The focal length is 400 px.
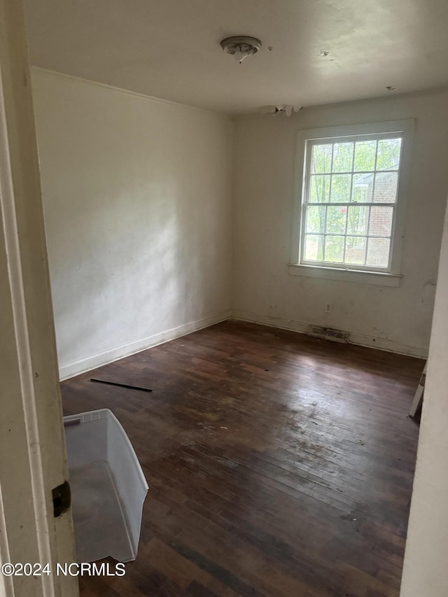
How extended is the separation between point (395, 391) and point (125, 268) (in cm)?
272

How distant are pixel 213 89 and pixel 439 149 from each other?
214 cm

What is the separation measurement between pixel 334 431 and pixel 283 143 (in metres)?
3.28

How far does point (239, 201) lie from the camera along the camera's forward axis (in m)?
5.12

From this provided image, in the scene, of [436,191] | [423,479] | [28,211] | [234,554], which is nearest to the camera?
[28,211]

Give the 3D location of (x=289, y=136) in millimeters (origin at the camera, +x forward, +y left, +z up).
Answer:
(4551, -748, 1847)

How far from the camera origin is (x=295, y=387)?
3424 mm

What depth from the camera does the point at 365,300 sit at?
4.35 m

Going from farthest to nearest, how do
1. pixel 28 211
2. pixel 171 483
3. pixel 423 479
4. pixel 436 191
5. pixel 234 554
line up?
pixel 436 191 → pixel 171 483 → pixel 234 554 → pixel 423 479 → pixel 28 211

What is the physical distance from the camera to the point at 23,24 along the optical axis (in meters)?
0.62

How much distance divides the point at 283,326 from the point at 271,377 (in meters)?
1.50

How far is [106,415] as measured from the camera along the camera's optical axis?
2463 mm

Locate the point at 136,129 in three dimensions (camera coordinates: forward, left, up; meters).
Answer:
(3.81, 0.84, 1.61)

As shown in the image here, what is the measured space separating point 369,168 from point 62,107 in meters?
2.96

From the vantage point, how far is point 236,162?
5.04 metres

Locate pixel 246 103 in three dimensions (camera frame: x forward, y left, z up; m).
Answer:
(4.18, -0.23, 2.04)

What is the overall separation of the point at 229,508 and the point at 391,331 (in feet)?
9.50

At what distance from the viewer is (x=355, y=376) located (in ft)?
12.0

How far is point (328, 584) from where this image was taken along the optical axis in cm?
164

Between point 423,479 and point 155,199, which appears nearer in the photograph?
point 423,479

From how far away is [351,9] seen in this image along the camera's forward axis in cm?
205

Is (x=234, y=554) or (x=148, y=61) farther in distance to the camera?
(x=148, y=61)

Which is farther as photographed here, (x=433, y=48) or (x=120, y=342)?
(x=120, y=342)
